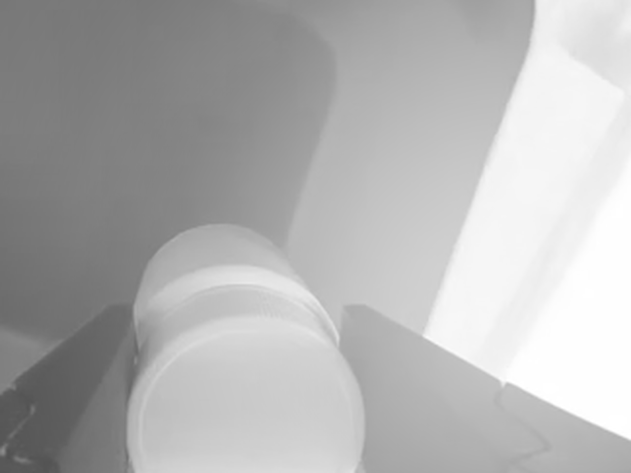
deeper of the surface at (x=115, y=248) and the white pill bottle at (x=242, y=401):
The surface at (x=115, y=248).
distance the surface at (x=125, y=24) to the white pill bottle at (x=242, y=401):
11.4 cm.
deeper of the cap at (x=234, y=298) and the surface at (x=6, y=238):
The surface at (x=6, y=238).
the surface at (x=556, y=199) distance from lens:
21.3 cm.
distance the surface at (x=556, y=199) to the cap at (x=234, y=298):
14.7 cm.
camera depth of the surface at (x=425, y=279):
13.6 cm.
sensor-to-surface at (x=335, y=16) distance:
16.8 cm.
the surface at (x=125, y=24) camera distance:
16.1 cm.
